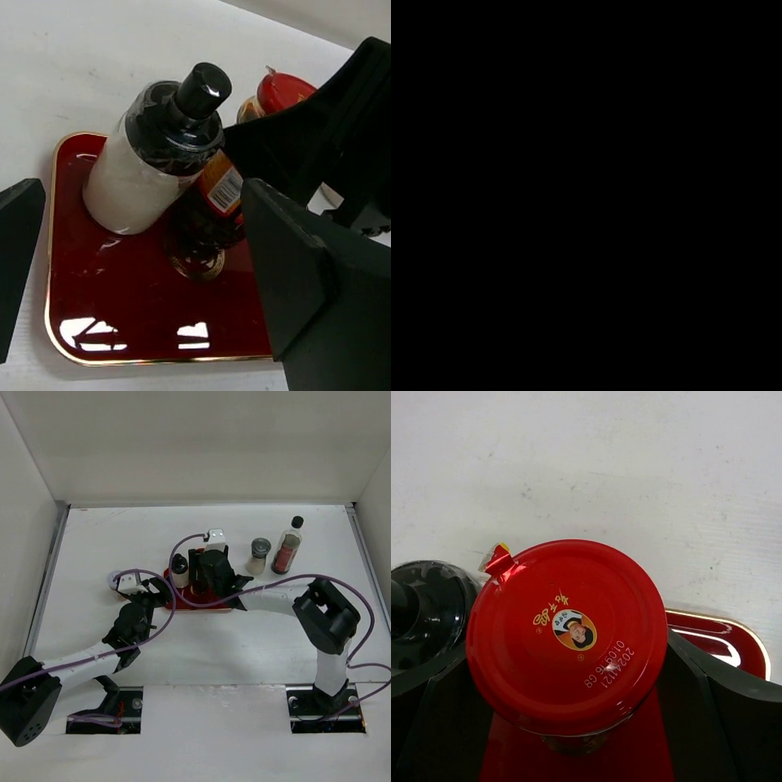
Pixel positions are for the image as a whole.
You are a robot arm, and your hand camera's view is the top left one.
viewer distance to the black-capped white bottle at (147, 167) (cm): 23.9
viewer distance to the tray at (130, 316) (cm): 27.5
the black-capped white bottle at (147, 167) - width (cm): 5.9
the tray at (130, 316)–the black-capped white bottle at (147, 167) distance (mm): 108
